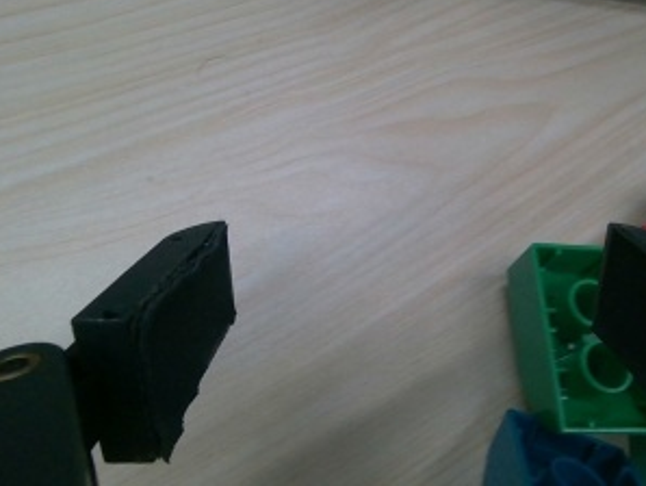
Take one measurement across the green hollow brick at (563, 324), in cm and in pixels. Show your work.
Actual size ≈ 4.8 cm
Opposite edges: (531, 246), (608, 432)
Apparent size = √((608 - 531)² + (432 - 246)²) = 201 px
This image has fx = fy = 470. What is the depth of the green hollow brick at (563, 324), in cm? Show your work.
Distance = focal length × actual size / apparent size = 470 × 4.8 / 201 = 11.2 cm
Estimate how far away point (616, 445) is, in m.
0.129
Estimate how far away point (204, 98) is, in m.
0.169
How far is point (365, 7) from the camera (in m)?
0.199
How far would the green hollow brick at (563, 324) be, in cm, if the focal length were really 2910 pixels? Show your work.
Distance = focal length × actual size / apparent size = 2910 × 4.8 / 201 = 69.5 cm
